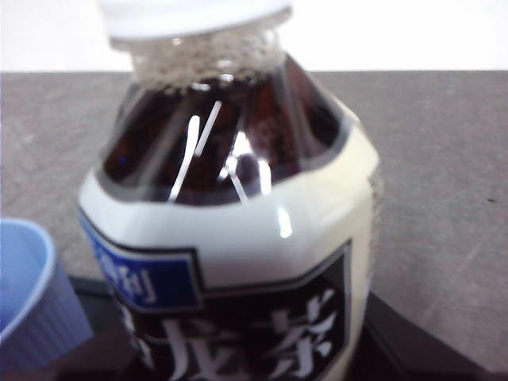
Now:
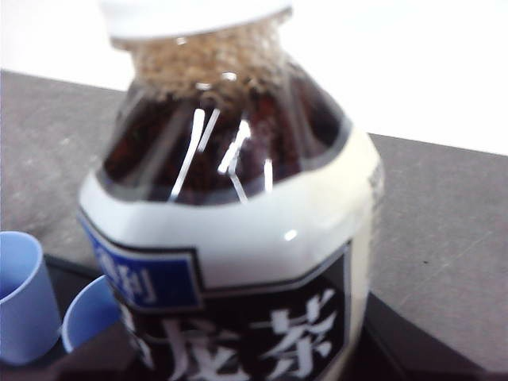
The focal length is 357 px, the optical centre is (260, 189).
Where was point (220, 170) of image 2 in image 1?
moved
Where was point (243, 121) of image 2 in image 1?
moved
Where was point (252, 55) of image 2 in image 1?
moved
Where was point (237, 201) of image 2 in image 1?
moved
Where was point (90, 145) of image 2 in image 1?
[21, 119]
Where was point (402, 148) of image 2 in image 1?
[414, 75]
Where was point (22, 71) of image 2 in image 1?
out of view
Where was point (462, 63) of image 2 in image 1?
out of view
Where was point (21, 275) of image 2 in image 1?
out of view
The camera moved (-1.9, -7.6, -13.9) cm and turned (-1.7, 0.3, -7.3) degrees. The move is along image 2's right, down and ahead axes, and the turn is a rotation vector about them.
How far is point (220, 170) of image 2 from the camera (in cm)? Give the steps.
Same point in image 1: it moved, so can't triangulate
Depth by eye ≈ 5.4 cm
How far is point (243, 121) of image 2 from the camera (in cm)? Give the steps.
Same point in image 1: it moved, so can't triangulate
Depth by eye ≈ 5.6 cm
